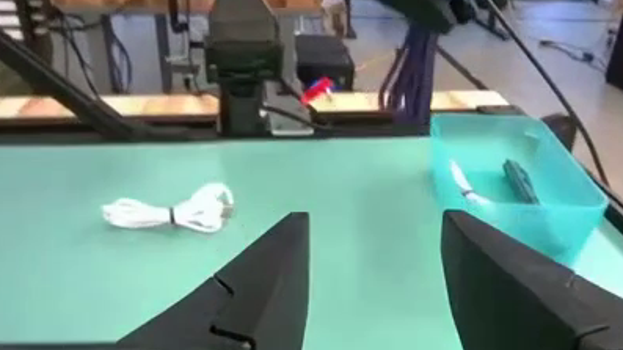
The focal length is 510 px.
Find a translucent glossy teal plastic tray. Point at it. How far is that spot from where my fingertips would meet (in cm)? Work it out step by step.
Where the fingertips would meet: at (388, 237), depth: about 10.9 cm
Translucent glossy teal plastic tray: at (479, 140), depth: about 58.1 cm
Ahead = object depth - fingertip depth = 58.1 - 10.9 = 47.2 cm
Right of the fingertips: about 14.9 cm
Down from the fingertips: about -3.0 cm
Total distance = sqrt(ahead^2 + right^2 + down^2) = sqrt(47.2^2 + 14.9^2 + (-3.0)^2) = 49.6 cm
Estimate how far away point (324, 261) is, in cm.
42.2
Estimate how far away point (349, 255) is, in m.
0.43
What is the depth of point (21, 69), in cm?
51.9
